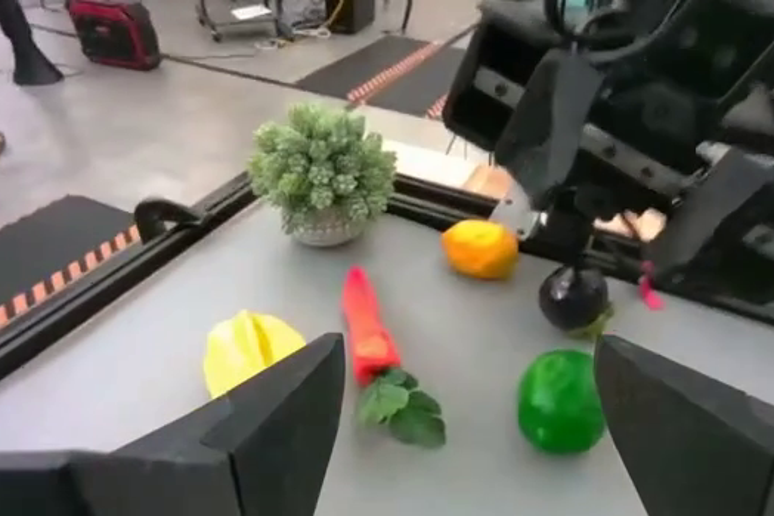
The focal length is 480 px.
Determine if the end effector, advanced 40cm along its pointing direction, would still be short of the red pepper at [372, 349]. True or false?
false
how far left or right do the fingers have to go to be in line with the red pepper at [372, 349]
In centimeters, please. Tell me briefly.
5.4cm left, roughly.
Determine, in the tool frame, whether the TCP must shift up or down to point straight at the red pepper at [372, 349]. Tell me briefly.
Shift down.
